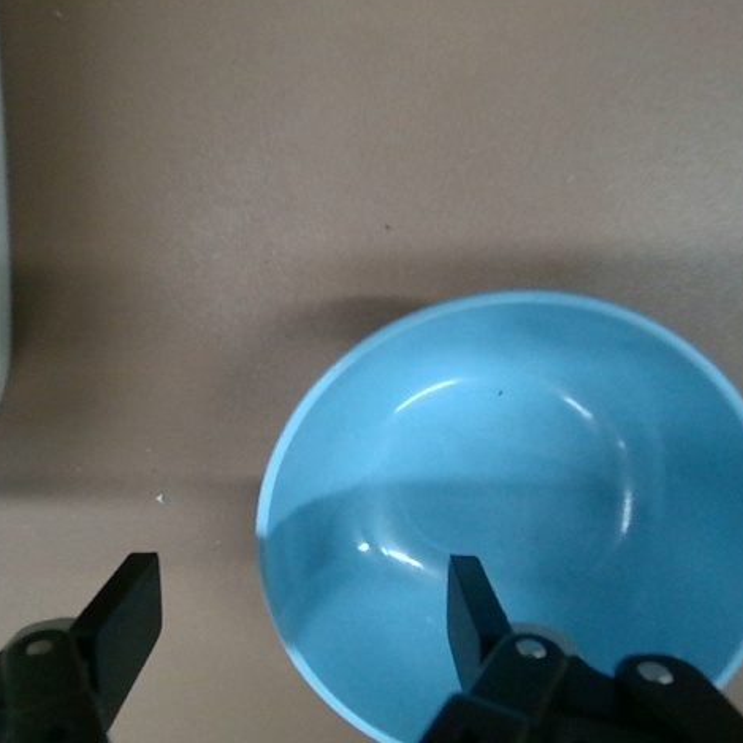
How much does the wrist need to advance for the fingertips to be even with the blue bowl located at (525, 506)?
43 millimetres.
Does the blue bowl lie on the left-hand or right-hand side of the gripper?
Right.
